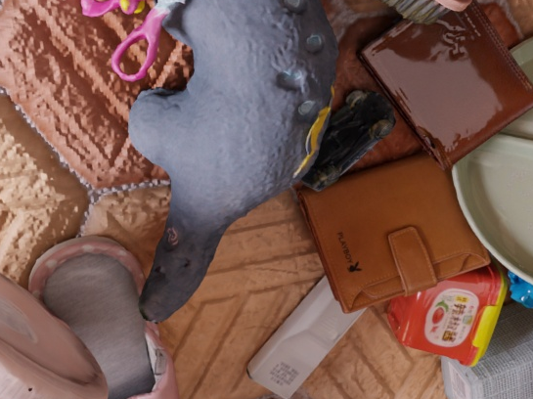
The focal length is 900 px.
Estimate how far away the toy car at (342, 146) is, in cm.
69.2
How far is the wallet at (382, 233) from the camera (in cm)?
71.5
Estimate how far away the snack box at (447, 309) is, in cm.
77.0
